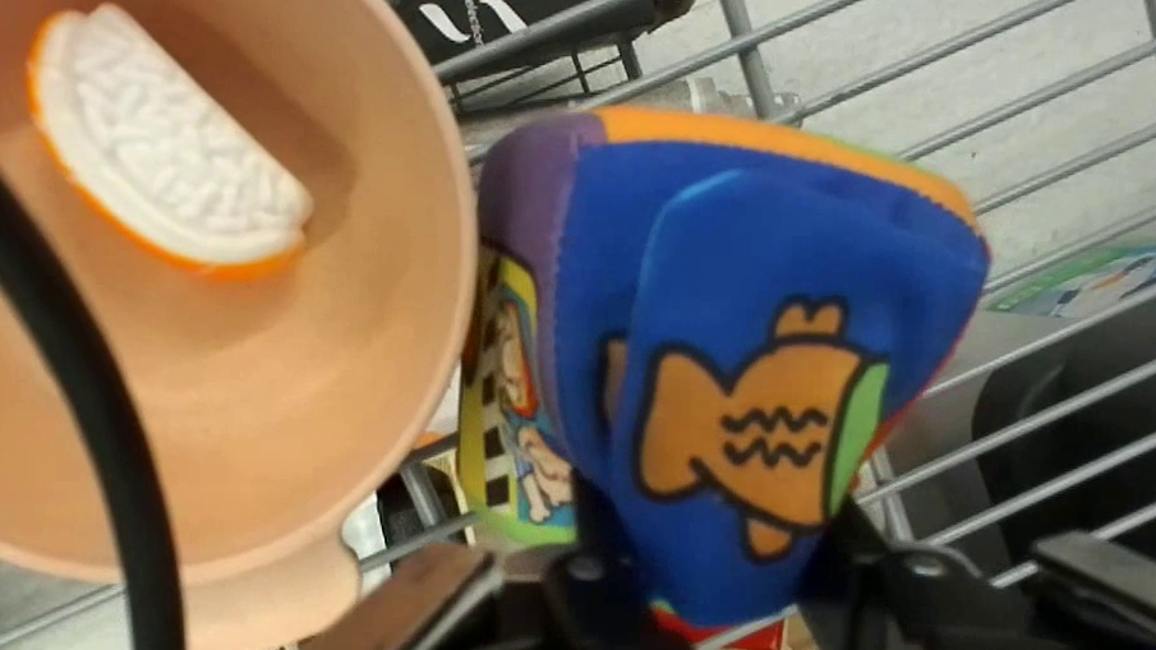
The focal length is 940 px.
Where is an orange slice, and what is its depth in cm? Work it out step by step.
Location: (164, 138)
Opposite edges: (98, 212), (211, 96)
Size in pixels = sqrt((211 - 98)^2 + (212 - 96)^2) = 162 px
Actual size ≈ 3.0 cm
Distance = focal length * actual size / size in pixels = 940 * 3.0 / 162 = 17.4 cm
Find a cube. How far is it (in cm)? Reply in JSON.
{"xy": [802, 342], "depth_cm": 12.8}
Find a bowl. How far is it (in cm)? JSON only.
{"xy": [279, 392], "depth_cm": 21.1}
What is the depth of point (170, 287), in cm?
20.8
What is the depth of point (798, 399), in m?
0.131
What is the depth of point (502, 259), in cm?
16.9
